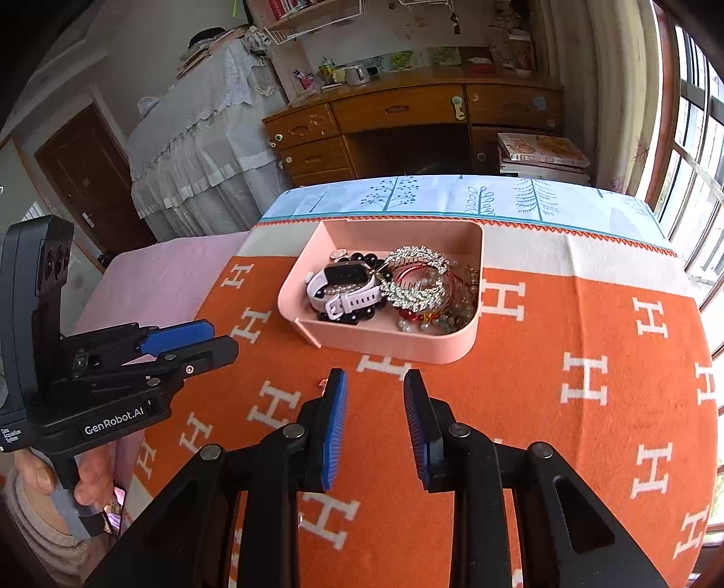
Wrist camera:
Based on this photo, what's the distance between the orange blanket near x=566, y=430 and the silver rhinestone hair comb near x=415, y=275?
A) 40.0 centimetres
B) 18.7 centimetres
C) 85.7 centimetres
B

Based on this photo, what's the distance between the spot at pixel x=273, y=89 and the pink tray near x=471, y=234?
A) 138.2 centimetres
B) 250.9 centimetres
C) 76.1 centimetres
A

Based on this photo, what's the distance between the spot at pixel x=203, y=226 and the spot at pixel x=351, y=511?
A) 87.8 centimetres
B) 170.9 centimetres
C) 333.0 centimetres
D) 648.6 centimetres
B

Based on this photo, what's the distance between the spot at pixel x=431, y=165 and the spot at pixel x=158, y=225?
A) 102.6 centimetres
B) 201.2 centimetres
B

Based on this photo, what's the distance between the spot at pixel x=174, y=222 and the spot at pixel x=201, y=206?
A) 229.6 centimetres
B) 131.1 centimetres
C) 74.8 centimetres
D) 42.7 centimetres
D

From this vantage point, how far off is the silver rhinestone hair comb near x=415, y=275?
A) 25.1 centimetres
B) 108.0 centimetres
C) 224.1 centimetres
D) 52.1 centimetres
A

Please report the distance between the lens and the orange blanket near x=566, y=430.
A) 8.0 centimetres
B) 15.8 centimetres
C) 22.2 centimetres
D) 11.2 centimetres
B

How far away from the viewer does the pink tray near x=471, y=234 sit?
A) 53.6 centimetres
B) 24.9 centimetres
B

